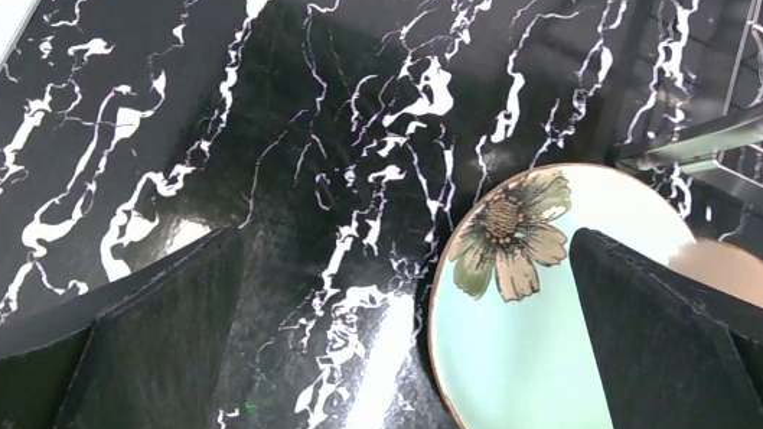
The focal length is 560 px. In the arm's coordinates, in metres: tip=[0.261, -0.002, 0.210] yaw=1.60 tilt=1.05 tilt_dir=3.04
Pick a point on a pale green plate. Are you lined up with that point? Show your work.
Pale green plate: pixel (514, 366)
Going straight down, the gripper lands at: (339, 257)
Offset right in the image ≈ 0.109 m
Offset up in the image ≈ -0.065 m
Image right, in the arm's axes = (cos(yaw), sin(yaw)) = (cos(1.60), sin(1.60)) = (-0.029, 1.000)
Image up, in the arm's axes = (-sin(yaw), cos(yaw)) = (-1.000, -0.029)
Move = offset right × image right + offset up × image up = 0.109 × (-0.029, 1.000) + (-0.065) × (-1.000, -0.029) = (0.062, 0.111) m
Target = tip + move = (0.261, -0.002) + (0.062, 0.111) = (0.323, 0.109) m
Length of the move = √(0.062² + 0.111²) = 0.127 m
Lined up (within 0.02 m)? 0.127 ≥ 0.02, so no
